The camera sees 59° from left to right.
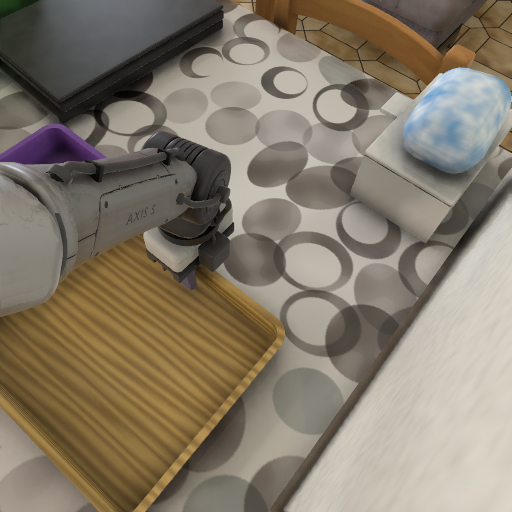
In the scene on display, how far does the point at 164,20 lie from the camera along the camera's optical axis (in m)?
0.83

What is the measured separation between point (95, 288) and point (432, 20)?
177.1cm

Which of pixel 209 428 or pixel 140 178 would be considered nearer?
pixel 140 178

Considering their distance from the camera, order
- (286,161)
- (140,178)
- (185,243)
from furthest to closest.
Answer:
(286,161)
(185,243)
(140,178)

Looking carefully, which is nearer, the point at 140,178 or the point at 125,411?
the point at 140,178

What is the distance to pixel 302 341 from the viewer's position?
0.59 m

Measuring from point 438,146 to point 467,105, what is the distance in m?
0.06

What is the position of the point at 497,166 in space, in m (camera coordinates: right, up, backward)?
(0.401, 0.149, -0.755)

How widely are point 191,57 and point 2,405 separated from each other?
66.5 cm

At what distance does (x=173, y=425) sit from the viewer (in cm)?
52.5

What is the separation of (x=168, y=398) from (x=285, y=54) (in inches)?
26.27

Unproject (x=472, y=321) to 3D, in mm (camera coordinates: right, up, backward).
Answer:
(113, -34, -237)

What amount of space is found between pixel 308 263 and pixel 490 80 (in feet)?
1.11

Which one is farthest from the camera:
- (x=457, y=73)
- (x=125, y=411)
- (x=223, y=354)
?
(x=457, y=73)

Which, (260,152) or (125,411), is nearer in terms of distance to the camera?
(125,411)

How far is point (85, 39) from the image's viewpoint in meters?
0.79

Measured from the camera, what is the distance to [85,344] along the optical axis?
22.33 inches

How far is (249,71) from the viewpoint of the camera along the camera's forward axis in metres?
0.84

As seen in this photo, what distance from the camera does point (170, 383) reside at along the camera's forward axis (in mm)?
548

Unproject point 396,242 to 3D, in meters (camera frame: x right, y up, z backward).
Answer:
(0.207, 0.020, -0.670)

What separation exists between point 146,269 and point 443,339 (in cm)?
43.5

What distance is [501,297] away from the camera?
0.21 metres

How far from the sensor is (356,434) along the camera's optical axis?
0.35 metres
